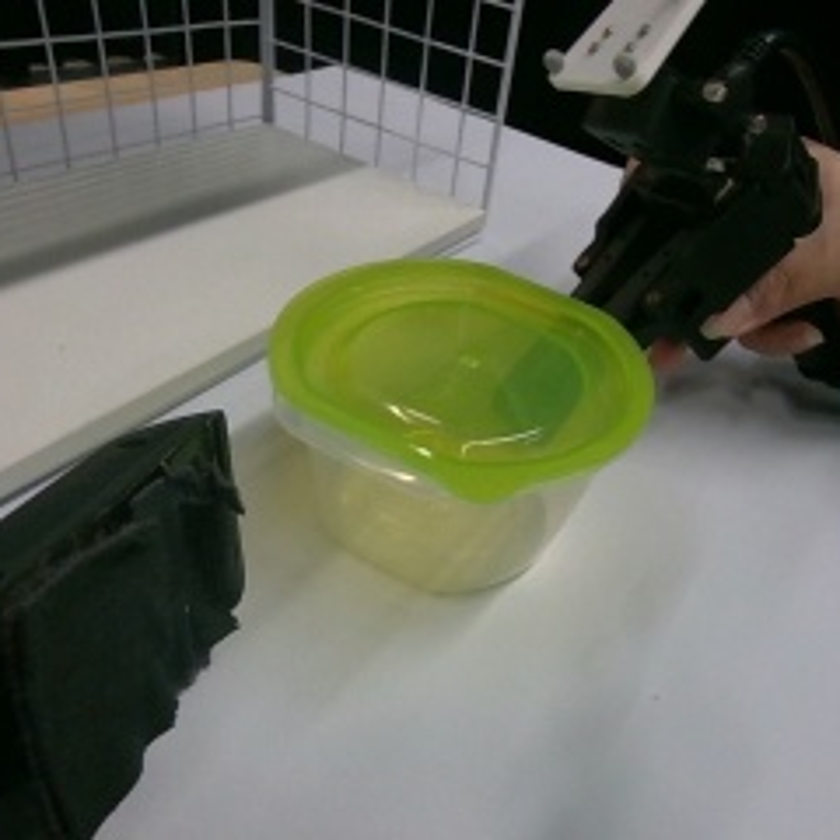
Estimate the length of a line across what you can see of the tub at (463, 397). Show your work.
Physical span ~ 9.9 cm
Edge pixels: (330, 529), (534, 284)
Span in the image = sqrt((534 - 330)**2 + (529 - 284)**2) = 319 px
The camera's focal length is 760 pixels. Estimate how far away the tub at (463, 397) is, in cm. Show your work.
Distance = focal length * physical span / span in the image = 760 * 9.9 / 319 = 23.6 cm
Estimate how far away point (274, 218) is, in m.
0.351
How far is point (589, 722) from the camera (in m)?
0.194
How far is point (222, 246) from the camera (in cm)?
32.2
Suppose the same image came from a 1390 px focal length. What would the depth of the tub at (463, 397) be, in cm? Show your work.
Distance = focal length * physical span / span in the image = 1390 * 9.9 / 319 = 43.1 cm
